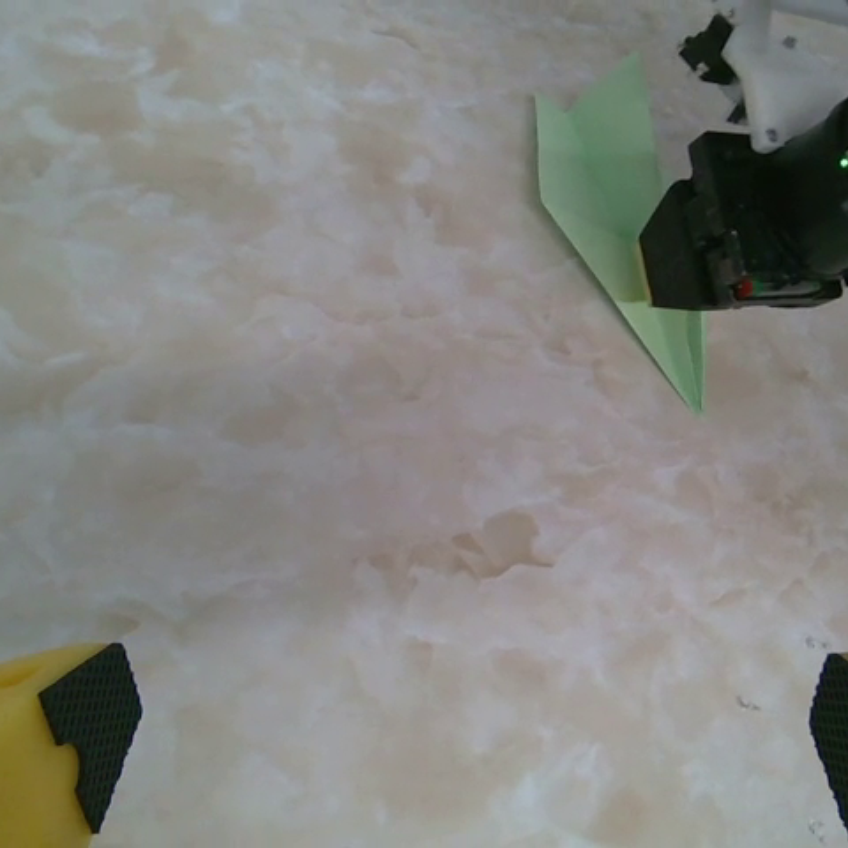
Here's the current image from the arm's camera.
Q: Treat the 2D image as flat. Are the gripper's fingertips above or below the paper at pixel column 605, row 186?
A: Below.
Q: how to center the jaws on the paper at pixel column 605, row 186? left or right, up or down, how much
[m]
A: Right by 0.075 m, up by 0.023 m.
